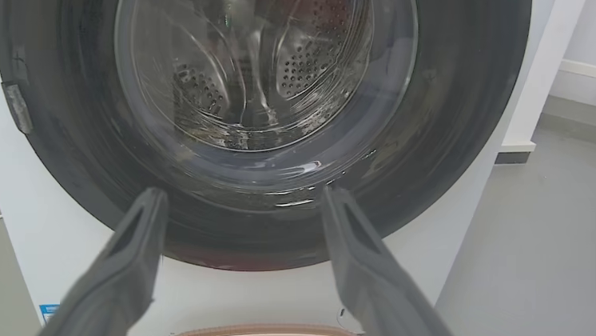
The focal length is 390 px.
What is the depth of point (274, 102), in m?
0.471
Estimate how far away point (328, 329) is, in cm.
50.8
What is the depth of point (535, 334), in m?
0.699
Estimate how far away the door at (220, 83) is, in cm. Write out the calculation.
Physical size ~ 48.7 cm
Edge pixels: (1, 83), (516, 83)
Size in the image = 516 - 1 = 515 px
Distance from the camera = focal length * physical size / size in the image = 390 * 48.7 / 515 = 36.9 cm
